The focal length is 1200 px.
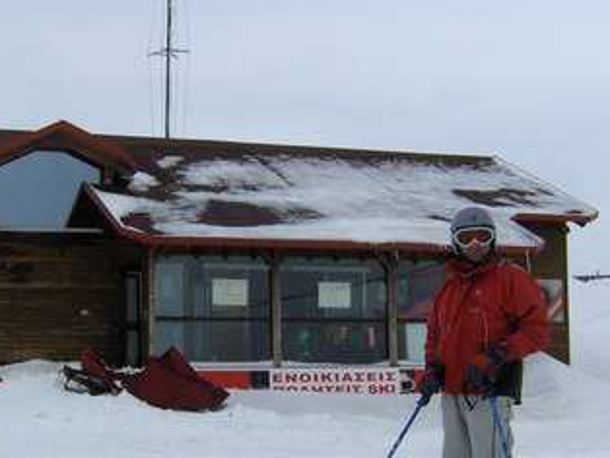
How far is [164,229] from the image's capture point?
16.6 metres

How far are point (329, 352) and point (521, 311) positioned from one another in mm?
12635

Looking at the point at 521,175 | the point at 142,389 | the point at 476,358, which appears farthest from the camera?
the point at 521,175

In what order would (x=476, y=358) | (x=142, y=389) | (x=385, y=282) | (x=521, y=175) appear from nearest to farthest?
(x=476, y=358)
(x=142, y=389)
(x=385, y=282)
(x=521, y=175)

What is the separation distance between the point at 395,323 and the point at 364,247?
5.10 ft

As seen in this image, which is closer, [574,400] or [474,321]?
[474,321]

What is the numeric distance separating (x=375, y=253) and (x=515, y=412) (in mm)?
3125

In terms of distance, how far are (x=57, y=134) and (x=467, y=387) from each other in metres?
13.5

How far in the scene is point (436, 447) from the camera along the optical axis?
1346 centimetres

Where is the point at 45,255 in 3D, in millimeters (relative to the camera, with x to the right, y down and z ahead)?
(-3976, 402, 18417)

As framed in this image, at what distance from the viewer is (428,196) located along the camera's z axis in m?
20.9

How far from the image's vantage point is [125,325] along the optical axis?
739 inches

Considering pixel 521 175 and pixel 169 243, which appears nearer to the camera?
pixel 169 243

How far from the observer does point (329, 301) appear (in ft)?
60.9

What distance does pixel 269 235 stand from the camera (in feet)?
55.8

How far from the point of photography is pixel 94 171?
18.9 m

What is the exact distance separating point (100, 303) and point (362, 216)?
4287mm

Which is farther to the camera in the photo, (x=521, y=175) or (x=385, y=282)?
(x=521, y=175)

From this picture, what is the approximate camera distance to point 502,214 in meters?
20.4

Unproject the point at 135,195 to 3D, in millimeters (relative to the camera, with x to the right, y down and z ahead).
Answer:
(-2608, -521, 18484)

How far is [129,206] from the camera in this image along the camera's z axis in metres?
17.6

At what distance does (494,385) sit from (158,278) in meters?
12.2

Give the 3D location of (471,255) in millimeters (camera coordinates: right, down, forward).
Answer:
(832, 132, 6042)
